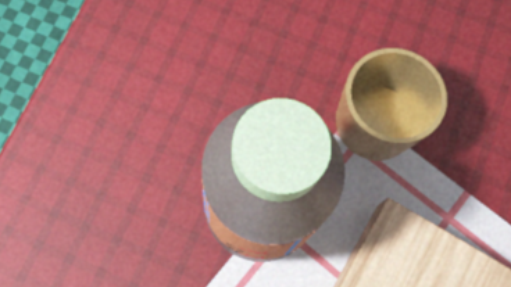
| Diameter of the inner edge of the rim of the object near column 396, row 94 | 3.7 cm |
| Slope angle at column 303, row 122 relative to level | 0 deg |
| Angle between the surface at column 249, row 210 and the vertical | 31 deg |
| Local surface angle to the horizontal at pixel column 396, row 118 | 0 deg |
